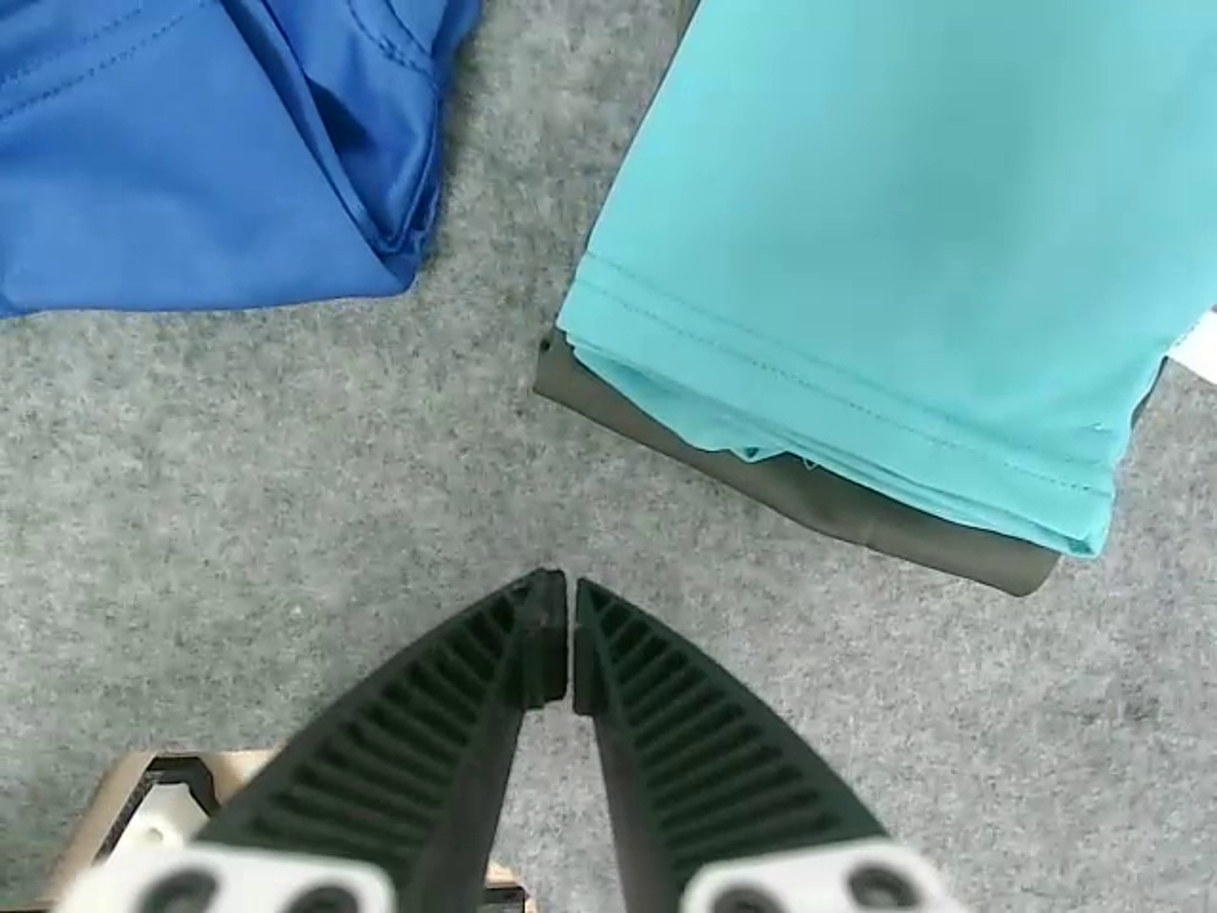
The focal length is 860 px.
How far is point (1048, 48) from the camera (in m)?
0.184
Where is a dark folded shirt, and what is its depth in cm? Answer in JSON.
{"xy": [818, 499], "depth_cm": 23.9}
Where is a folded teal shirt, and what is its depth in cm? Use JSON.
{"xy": [913, 250], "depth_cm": 19.8}
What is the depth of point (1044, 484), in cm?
20.8
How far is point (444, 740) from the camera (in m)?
0.097
